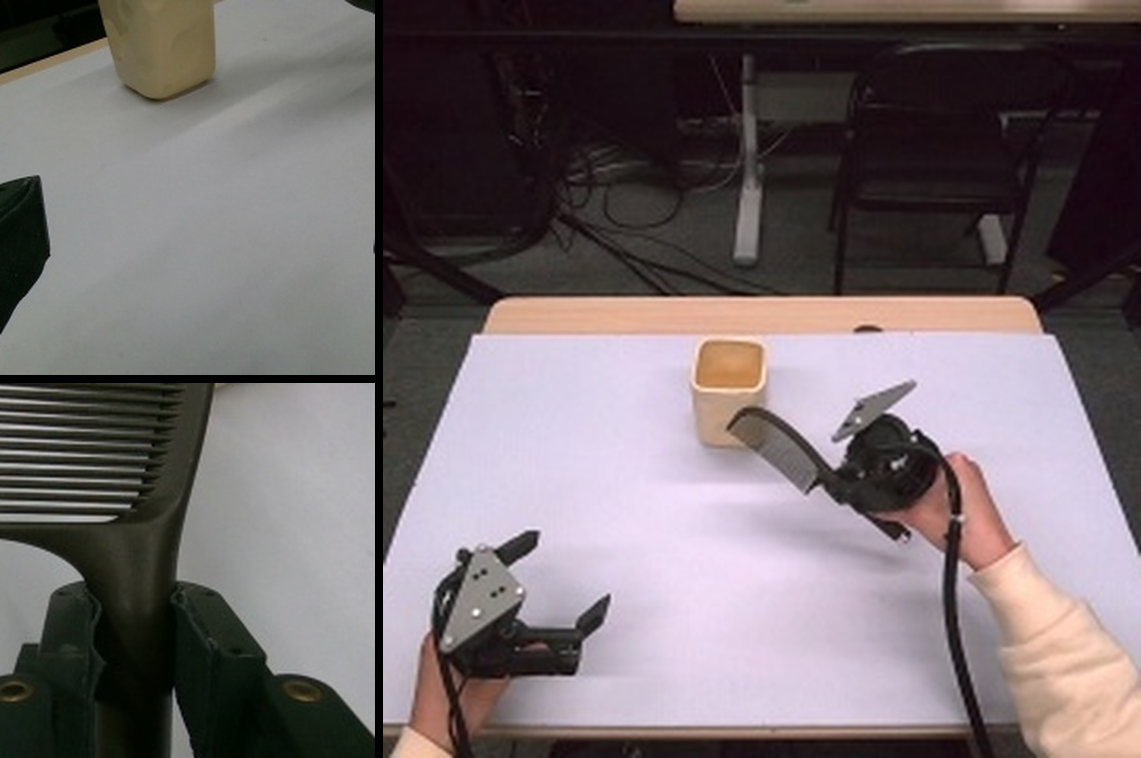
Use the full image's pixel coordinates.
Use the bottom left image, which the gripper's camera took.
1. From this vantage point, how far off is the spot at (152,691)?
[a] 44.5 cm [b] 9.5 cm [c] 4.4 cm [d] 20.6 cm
b
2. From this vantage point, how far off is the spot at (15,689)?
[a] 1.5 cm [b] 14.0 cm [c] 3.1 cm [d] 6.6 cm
d
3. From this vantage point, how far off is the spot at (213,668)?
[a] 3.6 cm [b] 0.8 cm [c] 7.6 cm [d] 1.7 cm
c
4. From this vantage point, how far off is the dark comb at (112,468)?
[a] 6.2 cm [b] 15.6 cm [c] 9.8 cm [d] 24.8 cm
c
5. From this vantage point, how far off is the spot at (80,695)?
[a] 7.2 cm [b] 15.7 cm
a
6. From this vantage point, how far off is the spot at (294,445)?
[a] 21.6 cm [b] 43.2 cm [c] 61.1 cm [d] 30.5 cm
a
